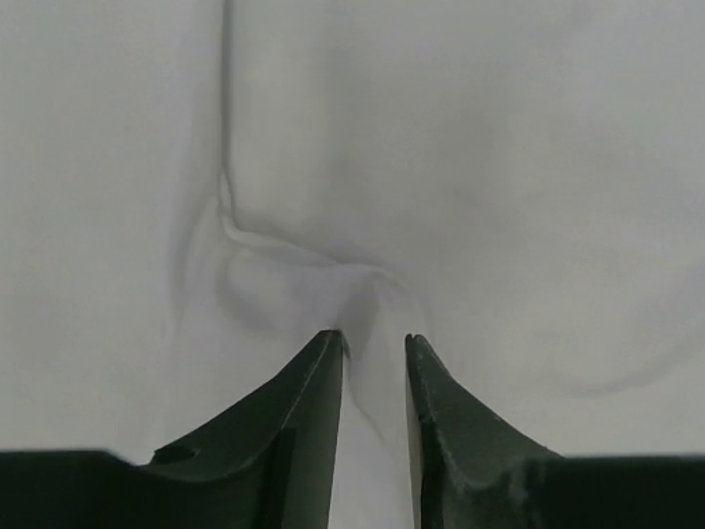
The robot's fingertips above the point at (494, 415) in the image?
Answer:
Yes.
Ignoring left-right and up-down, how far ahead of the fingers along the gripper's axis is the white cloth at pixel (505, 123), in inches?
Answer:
Roughly 2.5 inches.
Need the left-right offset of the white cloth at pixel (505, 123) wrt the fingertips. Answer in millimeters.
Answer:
About 41 millimeters to the right, I think.
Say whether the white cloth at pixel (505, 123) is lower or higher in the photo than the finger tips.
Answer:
In the photo, the white cloth at pixel (505, 123) appears higher than the finger tips.
